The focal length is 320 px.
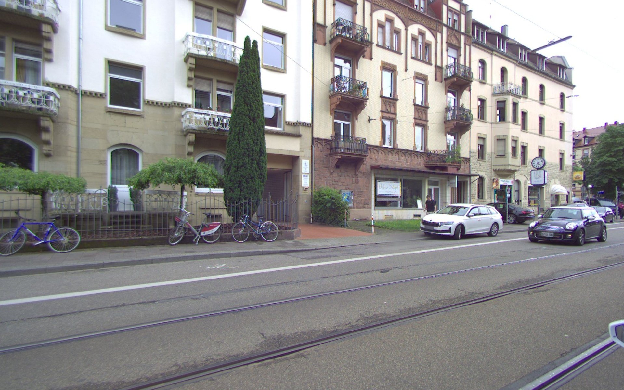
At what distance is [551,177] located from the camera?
3716 cm

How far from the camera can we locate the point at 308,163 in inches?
765

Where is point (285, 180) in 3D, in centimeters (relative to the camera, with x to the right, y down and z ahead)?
(-185, -104, 2059)

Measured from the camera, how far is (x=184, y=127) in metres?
14.9

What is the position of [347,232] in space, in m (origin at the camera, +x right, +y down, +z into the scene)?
(1.47, 1.48, 14.24)

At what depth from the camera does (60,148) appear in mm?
13080

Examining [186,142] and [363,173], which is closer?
[186,142]

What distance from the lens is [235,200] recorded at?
11.9 meters

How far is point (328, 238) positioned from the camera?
1236cm

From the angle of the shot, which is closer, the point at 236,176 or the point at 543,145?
the point at 236,176

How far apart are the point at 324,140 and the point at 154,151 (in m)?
9.81

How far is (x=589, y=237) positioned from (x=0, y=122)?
24.0 m

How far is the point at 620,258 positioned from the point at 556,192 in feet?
118

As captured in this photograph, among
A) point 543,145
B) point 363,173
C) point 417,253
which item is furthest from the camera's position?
point 543,145

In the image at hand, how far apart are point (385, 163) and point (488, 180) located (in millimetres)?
13230

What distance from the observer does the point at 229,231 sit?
36.0 ft

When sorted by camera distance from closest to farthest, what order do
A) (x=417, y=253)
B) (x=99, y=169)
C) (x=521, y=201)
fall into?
(x=417, y=253) → (x=99, y=169) → (x=521, y=201)

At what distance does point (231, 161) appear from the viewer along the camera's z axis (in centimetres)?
1164

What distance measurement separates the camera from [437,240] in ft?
41.4

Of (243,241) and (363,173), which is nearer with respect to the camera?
(243,241)

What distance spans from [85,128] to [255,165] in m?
8.07

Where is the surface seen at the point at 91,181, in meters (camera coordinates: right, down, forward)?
(-9.73, -0.66, 13.95)

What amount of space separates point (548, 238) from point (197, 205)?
1560 cm
